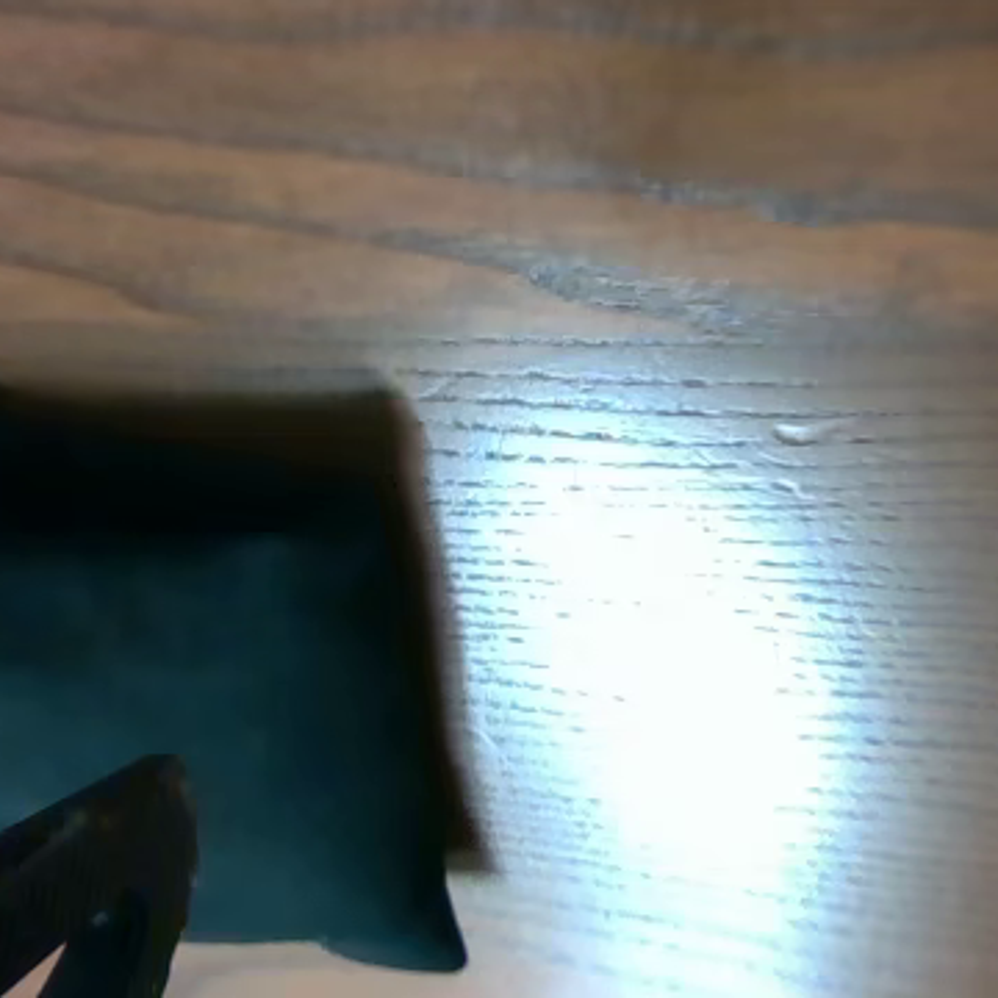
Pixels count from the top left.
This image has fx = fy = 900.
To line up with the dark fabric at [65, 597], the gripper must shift left.
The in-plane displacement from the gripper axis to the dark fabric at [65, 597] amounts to 11.7 cm left and 2.5 cm down.
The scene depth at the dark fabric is 18.4 cm.
